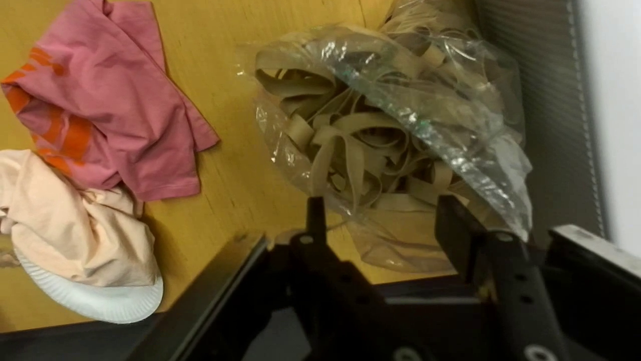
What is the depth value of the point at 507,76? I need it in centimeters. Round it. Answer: 24cm.
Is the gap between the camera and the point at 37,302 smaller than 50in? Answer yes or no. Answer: Yes.
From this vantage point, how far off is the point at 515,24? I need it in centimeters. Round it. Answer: 26cm.
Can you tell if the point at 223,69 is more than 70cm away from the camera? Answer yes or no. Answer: No.
